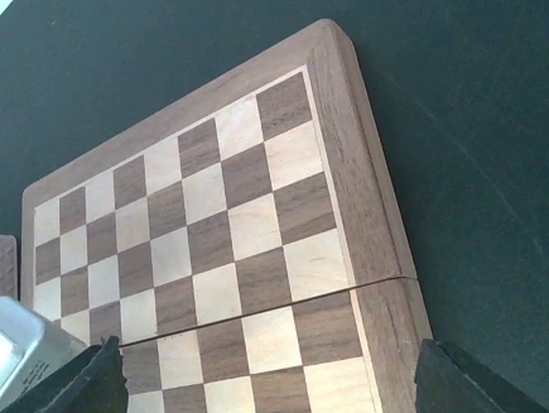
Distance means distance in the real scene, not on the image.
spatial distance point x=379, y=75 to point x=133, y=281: 7.4 inches
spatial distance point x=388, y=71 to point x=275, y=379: 6.6 inches
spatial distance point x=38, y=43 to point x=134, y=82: 6.9 inches
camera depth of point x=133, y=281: 11.9 inches
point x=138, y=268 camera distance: 11.9 inches
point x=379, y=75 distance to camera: 10.5 inches
